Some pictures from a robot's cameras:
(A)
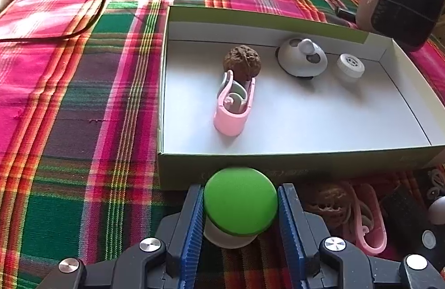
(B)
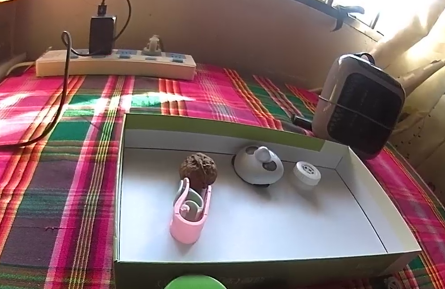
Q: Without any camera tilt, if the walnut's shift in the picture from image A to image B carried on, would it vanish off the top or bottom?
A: bottom
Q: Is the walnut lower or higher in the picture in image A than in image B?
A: higher
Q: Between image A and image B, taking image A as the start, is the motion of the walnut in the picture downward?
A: yes
